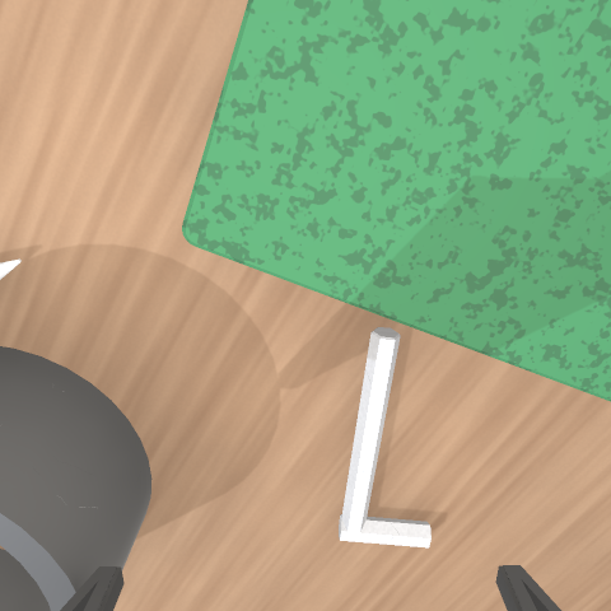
How far above or below the gripper's pointing line is the sponge in the wrist camera image? A rough figure will do.
Shift 9 centimetres up to line up.

How far above or below the gripper's pointing line is pixel (175, 138) in the wrist camera image? A rough figure will do.
Shift 10 centimetres up to line up.

How far above or below the gripper's pointing line is pixel (443, 203) in the wrist camera image? A rough figure will do.
Shift 8 centimetres up to line up.

Would you say the hex key is less than 2 centimetres from the gripper's fingertips?
no

Quick check: pixel (374, 452) or the roll of tape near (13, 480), which is closer to the claw?
I'd say pixel (374, 452).

